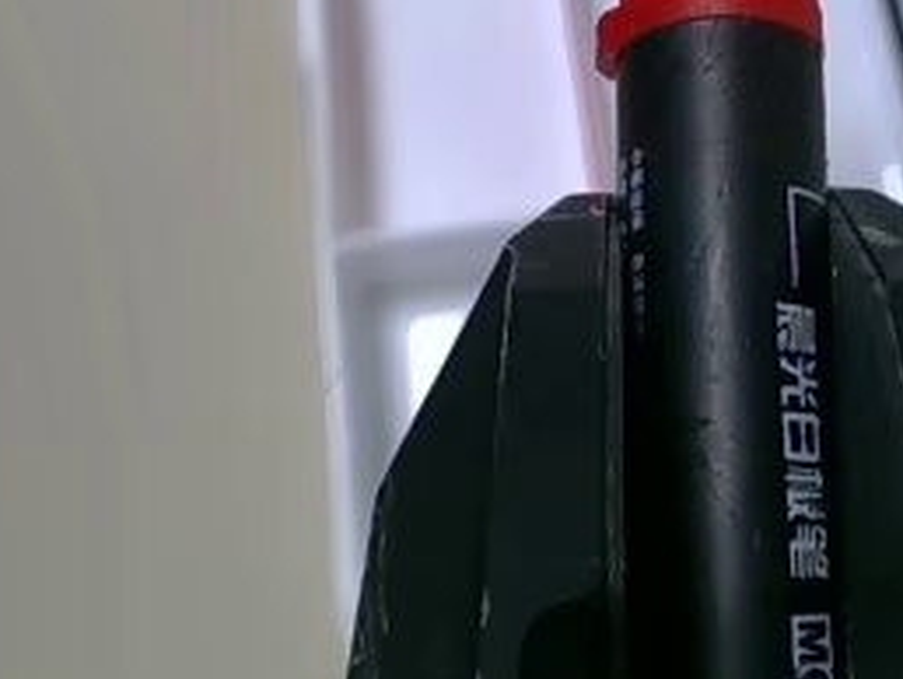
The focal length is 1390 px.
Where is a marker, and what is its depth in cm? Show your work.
Pixel: (722, 204)
Endpoints: (620, 312), (826, 303)
Size in the image = sqrt((826 - 620)^2 + (312 - 303)^2) = 206 px
Real size: about 1.6 cm
Distance from the camera = focal length * real size / size in the image = 1390 * 1.6 / 206 = 10.8 cm
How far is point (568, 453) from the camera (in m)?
0.09
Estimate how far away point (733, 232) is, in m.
0.11
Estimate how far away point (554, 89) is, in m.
0.20
